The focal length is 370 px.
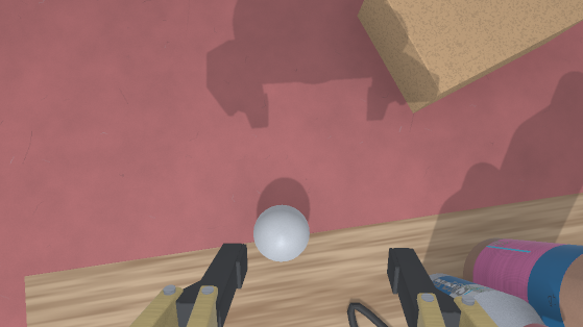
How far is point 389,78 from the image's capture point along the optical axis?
0.330 meters

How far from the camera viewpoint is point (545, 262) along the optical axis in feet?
0.740

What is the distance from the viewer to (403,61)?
0.986ft

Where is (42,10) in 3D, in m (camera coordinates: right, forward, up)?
(-0.209, 0.320, 0.128)

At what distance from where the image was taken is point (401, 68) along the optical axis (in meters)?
0.308

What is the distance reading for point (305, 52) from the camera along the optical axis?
329mm

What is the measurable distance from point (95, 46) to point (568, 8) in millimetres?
387

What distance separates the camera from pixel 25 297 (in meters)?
0.286

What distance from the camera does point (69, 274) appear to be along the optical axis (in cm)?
29.0

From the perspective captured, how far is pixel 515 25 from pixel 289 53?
7.15 inches

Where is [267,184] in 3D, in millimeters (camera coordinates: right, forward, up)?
(-20, 310, -18)

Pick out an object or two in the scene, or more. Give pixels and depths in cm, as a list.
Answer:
- box (463, 28): 28.0 cm
- ball (281, 233): 26.2 cm
- bottle (510, 318): 20.3 cm

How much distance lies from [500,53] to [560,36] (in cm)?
12.5

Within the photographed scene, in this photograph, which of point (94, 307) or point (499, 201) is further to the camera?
point (499, 201)

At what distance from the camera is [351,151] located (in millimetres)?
318

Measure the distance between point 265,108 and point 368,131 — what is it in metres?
0.092

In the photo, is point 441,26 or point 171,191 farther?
point 171,191
